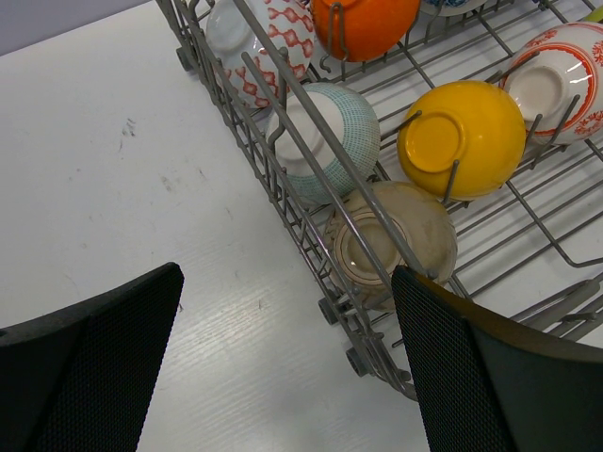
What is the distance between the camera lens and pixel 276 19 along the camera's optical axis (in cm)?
32.3

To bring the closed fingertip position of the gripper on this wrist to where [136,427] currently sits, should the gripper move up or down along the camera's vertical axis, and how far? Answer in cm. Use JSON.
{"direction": "down", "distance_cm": 4.3}

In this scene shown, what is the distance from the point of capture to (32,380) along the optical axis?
6.9cm

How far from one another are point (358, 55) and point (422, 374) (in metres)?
0.350

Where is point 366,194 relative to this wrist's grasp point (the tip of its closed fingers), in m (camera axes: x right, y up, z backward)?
(0.033, 0.032, -0.002)

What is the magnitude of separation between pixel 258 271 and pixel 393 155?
0.632ft

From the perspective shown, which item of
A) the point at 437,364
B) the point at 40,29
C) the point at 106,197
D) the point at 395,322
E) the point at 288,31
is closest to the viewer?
the point at 437,364

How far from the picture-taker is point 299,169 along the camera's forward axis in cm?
30.1

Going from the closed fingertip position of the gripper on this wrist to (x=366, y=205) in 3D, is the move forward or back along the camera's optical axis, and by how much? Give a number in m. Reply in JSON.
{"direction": "forward", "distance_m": 0.125}

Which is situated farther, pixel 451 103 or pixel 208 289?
pixel 208 289

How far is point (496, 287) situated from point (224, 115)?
1.125 feet

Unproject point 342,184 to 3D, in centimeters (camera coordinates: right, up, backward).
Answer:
(3.6, 3.7, -31.3)

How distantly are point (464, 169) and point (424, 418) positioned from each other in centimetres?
23.8

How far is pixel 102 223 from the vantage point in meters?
0.388

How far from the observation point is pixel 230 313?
363mm

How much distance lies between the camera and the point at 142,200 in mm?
396

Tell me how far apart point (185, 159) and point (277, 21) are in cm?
17.5

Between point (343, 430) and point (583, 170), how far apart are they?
15.26 inches

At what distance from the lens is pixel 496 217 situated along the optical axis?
39.5cm

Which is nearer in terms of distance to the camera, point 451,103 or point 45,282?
point 451,103

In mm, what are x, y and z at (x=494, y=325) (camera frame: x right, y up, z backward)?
(46, -23, -86)

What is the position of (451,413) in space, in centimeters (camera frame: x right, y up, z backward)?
(3.9, -4.7, -9.3)

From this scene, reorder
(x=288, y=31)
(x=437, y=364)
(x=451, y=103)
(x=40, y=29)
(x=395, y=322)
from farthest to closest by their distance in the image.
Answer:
(x=40, y=29) > (x=395, y=322) > (x=288, y=31) > (x=451, y=103) > (x=437, y=364)

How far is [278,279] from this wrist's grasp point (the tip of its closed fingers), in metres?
0.227

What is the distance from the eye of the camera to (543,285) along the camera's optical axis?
377mm

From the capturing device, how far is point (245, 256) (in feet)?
1.247

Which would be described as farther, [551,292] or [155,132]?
[155,132]
